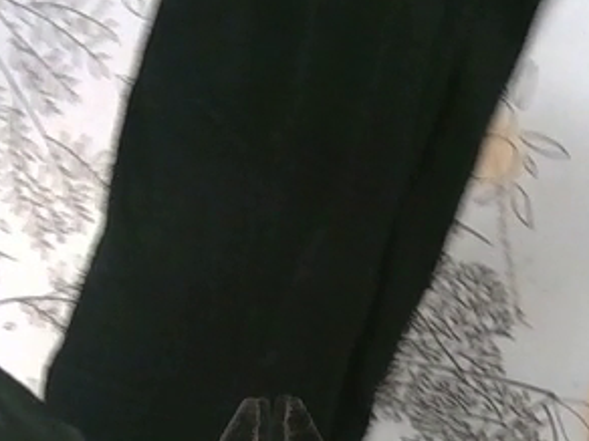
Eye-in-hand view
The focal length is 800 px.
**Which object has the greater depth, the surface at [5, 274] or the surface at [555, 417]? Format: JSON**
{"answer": "surface at [5, 274]"}

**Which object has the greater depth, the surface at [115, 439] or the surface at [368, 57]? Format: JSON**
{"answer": "surface at [115, 439]"}

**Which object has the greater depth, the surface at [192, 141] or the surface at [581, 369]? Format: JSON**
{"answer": "surface at [192, 141]"}

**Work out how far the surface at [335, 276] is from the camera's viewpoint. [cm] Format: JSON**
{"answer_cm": 20.7}

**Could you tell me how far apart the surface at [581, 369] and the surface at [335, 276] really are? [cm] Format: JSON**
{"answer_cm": 6.5}

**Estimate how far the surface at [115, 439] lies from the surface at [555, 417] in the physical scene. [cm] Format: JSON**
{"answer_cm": 12.6}

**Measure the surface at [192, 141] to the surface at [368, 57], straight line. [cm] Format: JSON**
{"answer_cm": 5.6}

